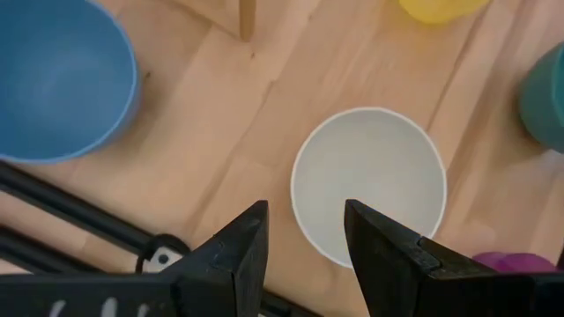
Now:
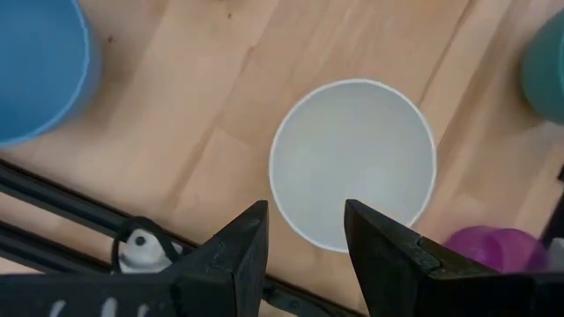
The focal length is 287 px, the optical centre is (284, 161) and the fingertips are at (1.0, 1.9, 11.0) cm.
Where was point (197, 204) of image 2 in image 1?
[216, 224]
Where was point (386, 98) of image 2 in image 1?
[397, 123]
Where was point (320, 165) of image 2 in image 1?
[337, 188]
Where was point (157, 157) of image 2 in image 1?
[182, 180]
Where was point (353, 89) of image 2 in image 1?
[367, 115]
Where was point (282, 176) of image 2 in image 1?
[303, 197]
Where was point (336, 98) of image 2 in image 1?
[350, 124]
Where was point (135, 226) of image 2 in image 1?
[159, 245]
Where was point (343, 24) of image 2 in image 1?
[354, 61]
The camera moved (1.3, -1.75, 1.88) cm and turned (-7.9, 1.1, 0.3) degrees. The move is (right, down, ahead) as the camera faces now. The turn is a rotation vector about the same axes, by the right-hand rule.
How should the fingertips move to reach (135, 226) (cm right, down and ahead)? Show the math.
Same point in image 1: (159, 245)
Lens distortion: small
Without the rotation = (159, 245) rotated by (7.9, -1.1, -0.3) degrees = (157, 205)
Parallax in x = 157 - 135 = 22 px
Pixels from centre = 157 - 284 = -127 px
Depth = (focal length * move right - pixels from centre * move ahead) / parallax = (287 * 1.3 - (-127) * 1.88) / 22 = (373.1 - (-238.76)) / 22 = 611.86 / 22 = 27.8 cm
Right of the camera ~ -14.6 cm
Down from the camera ~ 6.4 cm
Offset = (right, down, depth) - fingertips = (-14.6, 6.4, 27.8) - (1.0, 1.9, 11.0) = (-15.6, 4.5, 16.8) cm
Would closing now pinch that exact spot? no
